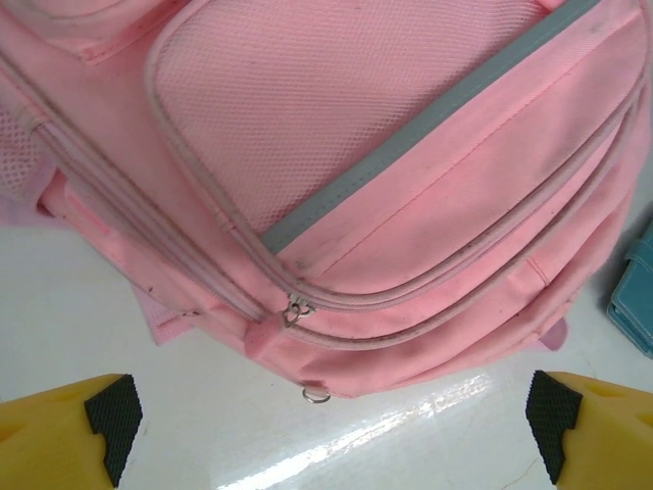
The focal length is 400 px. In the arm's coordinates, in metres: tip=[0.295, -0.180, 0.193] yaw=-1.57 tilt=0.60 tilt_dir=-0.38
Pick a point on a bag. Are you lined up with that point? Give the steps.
Bag: at (388, 153)
Where the gripper would land if lowered straight down: (284, 342)
Gap right in the image ≈ 0.037 m
Gap up in the image ≈ 0.078 m
Image right, in the arm's axes = (cos(yaw), sin(yaw)) = (cos(-1.57), sin(-1.57)) = (0.001, -1.000)
Image up, in the arm's axes = (-sin(yaw), cos(yaw)) = (1.000, 0.001)
Move = gap right * image right + gap up * image up = 0.037 * (0.001, -1.000) + 0.078 * (1.000, 0.001) = (0.078, -0.037) m
Goal = tip + move = (0.295, -0.180) + (0.078, -0.037) = (0.373, -0.217) m
Length of the move = sqrt(0.078^2 + (-0.037)^2) = 0.086 m
Lined up (within 0.02 m)? 0.086 >= 0.02, so no
